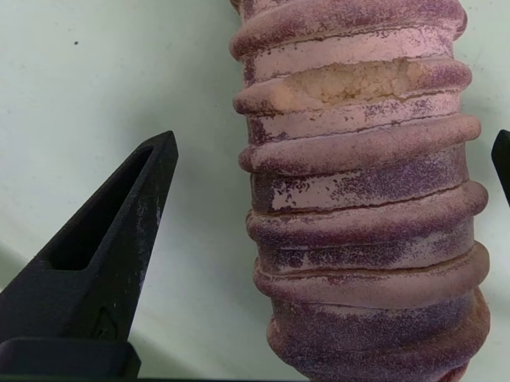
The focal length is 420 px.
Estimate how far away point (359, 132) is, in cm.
10.0
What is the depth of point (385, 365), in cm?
10.8
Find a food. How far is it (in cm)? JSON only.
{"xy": [372, 266], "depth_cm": 10.4}
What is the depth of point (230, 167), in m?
0.147
